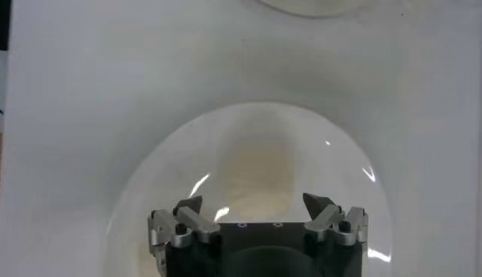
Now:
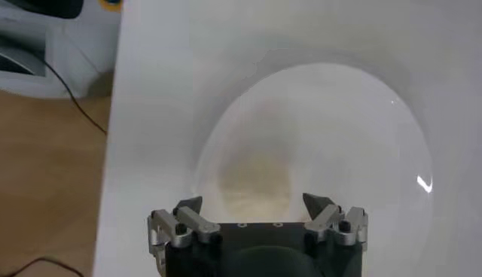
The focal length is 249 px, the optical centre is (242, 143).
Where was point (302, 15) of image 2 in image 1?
[228, 48]
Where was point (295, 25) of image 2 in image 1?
[221, 60]
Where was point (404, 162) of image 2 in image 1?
[358, 199]
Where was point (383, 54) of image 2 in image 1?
[325, 83]
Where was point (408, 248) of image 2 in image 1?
out of view
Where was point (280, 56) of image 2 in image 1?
[205, 96]
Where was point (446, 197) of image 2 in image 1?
[408, 231]
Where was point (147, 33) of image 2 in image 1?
[42, 83]
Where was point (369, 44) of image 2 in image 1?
[308, 73]
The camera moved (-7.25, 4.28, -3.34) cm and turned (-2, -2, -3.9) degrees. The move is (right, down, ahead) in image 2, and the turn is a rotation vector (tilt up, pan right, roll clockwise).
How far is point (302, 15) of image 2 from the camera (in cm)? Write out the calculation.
Match in image 1: (228, 48)
Lens distortion: small
With the camera's turn undone = (228, 48) rotated by (2, 2, 3.9) degrees = (243, 38)
Shift in x = 243 - 302 = -59 px
Pixels from centre = 243 - 242 = 1 px
Depth = (focal length · move right - pixels from centre · move ahead) / shift = (249 · (-7.25) - 1 · (-3.34)) / (-59) = (-1805.25 - (-3.34)) / (-59) = -1801.91 / (-59) = 30.5 cm
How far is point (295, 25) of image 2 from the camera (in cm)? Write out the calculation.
Match in image 1: (221, 60)
Lens distortion: small
With the camera's turn undone = (221, 60) rotated by (2, 2, 3.9) degrees = (236, 49)
Shift in x = 236 - 295 = -59 px
Pixels from centre = 236 - 242 = -6 px
Depth = (focal length · move right - pixels from centre · move ahead) / shift = (249 · (-7.25) - (-6) · (-3.34)) / (-59) = (-1805.25 - 20.04) / (-59) = -1825.29 / (-59) = 30.9 cm
